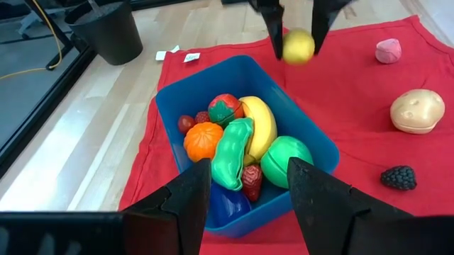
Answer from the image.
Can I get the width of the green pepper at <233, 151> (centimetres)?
2.7 cm
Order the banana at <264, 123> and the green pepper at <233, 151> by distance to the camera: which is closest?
the green pepper
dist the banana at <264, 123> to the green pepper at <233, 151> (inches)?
2.3 in
